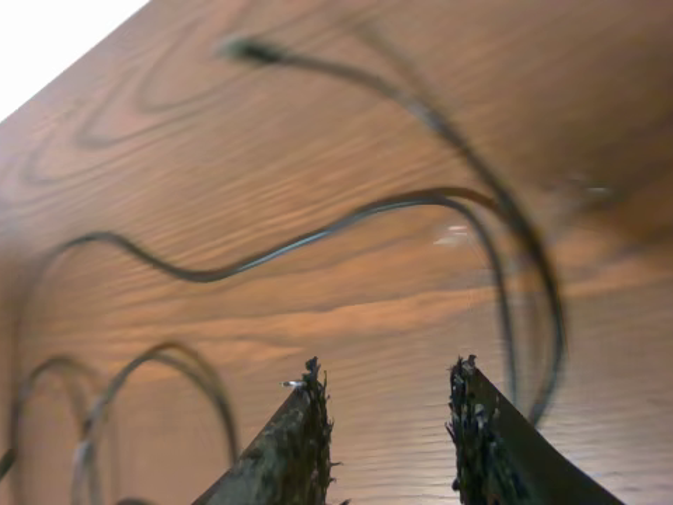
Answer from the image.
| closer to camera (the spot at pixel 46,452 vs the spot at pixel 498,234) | The spot at pixel 498,234. |
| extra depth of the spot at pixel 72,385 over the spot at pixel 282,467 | 13.4 inches. |
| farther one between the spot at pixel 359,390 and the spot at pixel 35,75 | The spot at pixel 35,75. |
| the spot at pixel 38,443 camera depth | 16.9 inches. |
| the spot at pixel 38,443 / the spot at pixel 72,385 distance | 2.8 inches. |
